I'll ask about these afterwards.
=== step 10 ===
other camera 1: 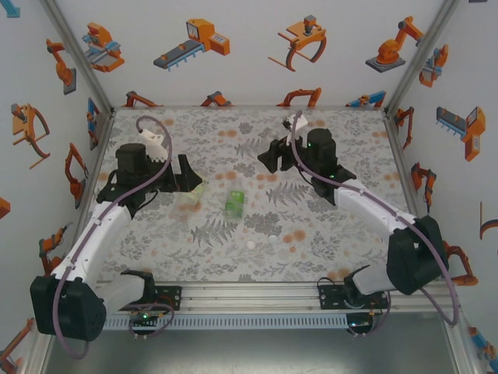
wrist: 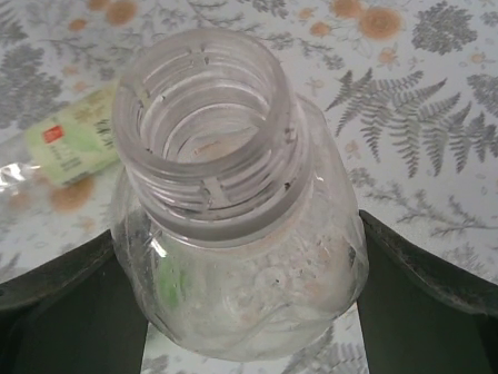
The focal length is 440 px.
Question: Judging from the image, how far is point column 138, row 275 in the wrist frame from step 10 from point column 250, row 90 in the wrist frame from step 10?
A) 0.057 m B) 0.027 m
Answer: A)

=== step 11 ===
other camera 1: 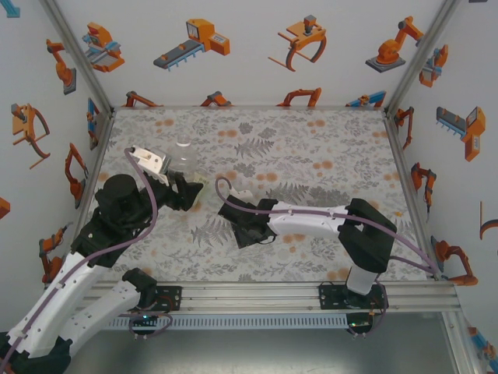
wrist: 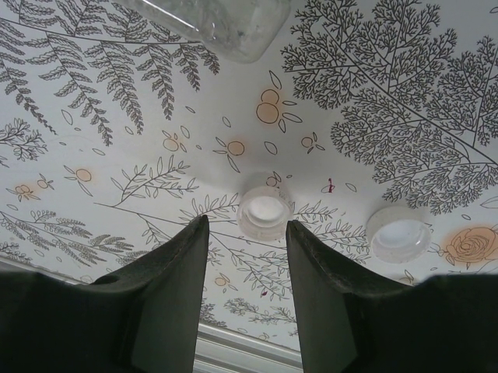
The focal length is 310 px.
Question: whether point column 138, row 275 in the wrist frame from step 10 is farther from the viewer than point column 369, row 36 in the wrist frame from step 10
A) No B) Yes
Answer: A)

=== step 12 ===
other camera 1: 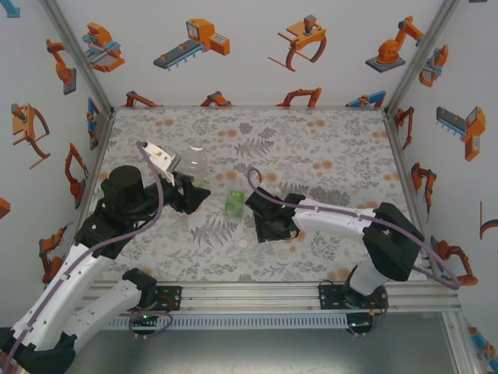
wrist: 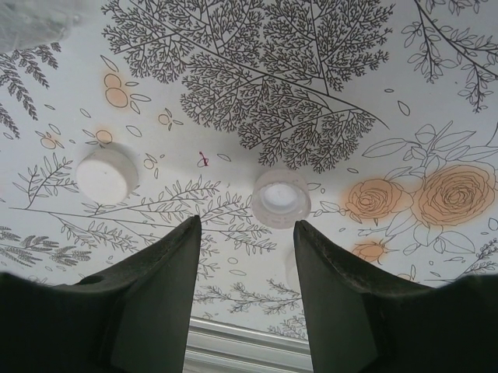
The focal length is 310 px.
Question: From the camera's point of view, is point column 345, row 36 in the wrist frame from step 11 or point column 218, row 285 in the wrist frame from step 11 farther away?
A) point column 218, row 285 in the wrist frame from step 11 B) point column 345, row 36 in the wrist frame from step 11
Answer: A)

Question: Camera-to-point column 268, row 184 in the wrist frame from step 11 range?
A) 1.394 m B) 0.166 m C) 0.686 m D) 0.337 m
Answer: B)

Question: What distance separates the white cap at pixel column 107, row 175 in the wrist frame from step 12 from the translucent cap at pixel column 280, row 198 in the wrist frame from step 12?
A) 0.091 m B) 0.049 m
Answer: A)

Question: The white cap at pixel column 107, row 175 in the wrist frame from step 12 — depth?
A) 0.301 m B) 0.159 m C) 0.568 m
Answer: B)

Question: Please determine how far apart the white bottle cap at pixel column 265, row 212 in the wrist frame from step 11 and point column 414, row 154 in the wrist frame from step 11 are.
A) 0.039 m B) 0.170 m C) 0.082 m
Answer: C)

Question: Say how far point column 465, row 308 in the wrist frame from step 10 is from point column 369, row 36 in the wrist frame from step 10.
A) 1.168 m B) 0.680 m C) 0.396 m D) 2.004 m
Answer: C)

